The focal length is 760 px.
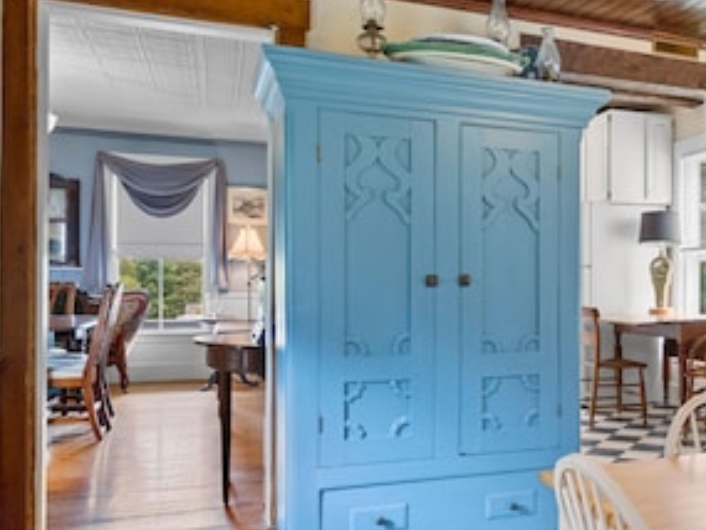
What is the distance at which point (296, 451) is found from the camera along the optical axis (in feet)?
8.62

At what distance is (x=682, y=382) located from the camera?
5319mm

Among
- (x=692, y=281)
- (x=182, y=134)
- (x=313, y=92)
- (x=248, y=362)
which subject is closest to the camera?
(x=313, y=92)

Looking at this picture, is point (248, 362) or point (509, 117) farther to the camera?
point (248, 362)

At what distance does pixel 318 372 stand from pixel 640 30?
220 centimetres

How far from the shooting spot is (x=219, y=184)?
8077 mm

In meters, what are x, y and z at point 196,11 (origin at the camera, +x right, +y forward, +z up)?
(-0.55, 3.09, 0.94)

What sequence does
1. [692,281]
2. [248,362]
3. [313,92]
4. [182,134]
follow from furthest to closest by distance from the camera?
[182,134] → [692,281] → [248,362] → [313,92]

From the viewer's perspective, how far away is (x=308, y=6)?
3148 mm

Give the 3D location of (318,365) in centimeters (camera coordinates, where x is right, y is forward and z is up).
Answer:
(-10, 263, -34)

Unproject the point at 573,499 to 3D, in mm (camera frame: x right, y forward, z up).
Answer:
(408, 1355, -438)

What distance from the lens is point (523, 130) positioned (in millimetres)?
2764

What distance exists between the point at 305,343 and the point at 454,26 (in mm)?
1554

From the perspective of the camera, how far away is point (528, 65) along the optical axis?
2924 millimetres

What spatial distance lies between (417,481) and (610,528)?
1414mm

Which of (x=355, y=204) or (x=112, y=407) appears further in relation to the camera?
(x=112, y=407)

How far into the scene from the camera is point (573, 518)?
1349mm

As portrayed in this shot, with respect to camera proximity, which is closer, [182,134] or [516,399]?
[516,399]

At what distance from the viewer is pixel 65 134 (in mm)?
7921

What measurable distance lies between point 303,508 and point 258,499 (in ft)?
4.01

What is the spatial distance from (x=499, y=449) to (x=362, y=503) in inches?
20.5

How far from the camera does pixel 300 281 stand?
8.57 ft

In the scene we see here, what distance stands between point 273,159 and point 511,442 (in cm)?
139
